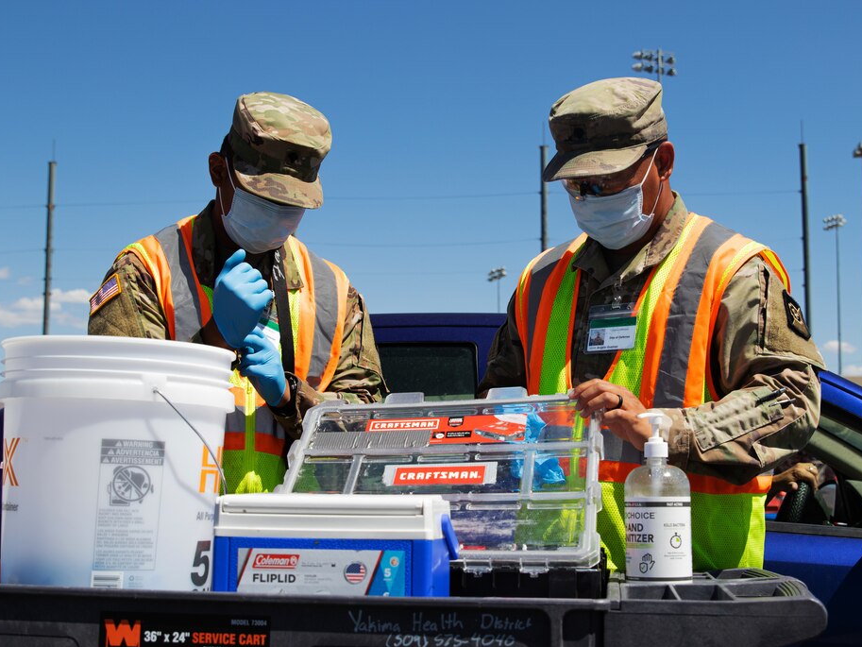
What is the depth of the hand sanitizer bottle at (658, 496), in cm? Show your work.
Edge pixels: (655, 412), (659, 580)
True size ≈ 34.8 cm
Size in the image = √((659 − 655)² + (580 − 412)²) = 168 px
Focal length ≈ 990 px
Depth = focal length × true size ÷ size in the image = 990 × 34.8 ÷ 168 = 205.1 cm
